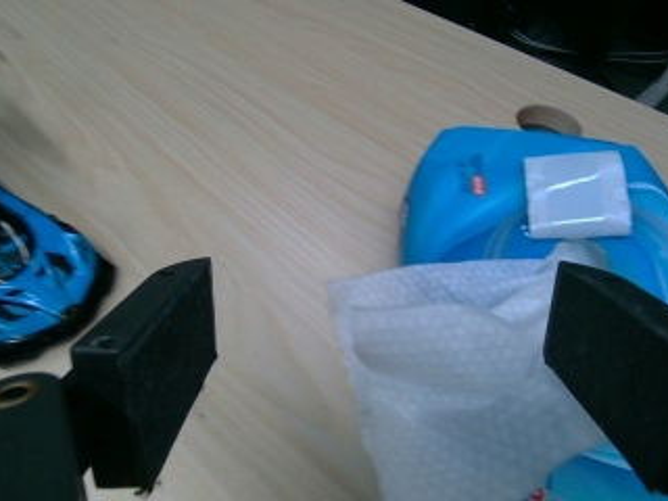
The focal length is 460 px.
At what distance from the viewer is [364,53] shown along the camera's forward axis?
394 millimetres

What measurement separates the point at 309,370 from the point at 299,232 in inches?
3.30

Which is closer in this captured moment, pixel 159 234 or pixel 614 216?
pixel 614 216

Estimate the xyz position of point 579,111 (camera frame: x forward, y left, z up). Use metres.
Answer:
(0.354, -0.193, 0.109)

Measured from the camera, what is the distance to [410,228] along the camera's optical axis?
0.209 metres

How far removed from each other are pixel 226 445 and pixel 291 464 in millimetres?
28

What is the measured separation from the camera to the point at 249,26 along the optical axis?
41.6 centimetres

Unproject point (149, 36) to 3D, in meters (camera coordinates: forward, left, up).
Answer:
(0.397, 0.162, 0.188)

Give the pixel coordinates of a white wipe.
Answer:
(447, 366)

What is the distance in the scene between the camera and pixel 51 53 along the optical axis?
374mm

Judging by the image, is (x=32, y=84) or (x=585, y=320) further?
(x=32, y=84)

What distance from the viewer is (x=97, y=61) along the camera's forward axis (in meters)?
0.368

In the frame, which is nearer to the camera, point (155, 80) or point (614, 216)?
point (614, 216)

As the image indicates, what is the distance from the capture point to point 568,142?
207 mm

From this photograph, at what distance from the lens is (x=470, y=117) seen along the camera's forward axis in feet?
1.118

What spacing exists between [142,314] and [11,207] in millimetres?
210

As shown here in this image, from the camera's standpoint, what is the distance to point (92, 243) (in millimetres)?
252

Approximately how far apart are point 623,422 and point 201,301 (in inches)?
3.03
